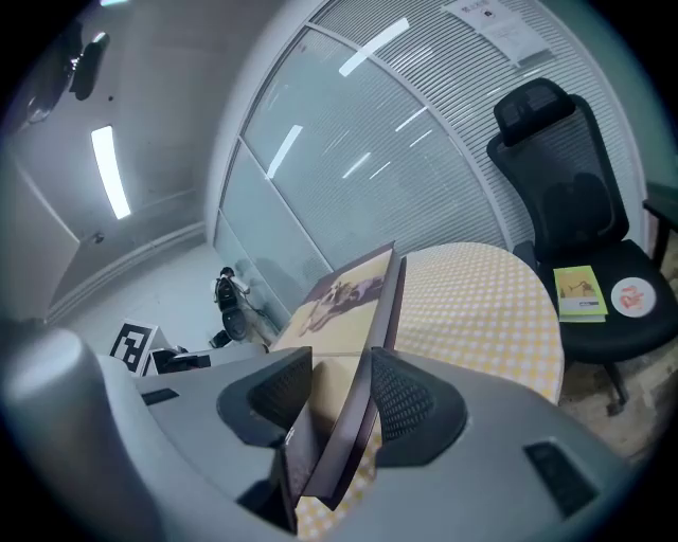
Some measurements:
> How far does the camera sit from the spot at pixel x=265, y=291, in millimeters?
2052 millimeters
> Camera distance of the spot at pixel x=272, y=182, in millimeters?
1145 millimeters
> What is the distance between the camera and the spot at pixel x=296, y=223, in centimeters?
121.2 centimeters
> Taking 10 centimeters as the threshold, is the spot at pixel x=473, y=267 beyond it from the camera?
yes
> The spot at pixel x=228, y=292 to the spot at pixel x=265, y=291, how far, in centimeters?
49.9 centimeters
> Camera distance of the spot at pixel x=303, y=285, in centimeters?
154.1 centimeters
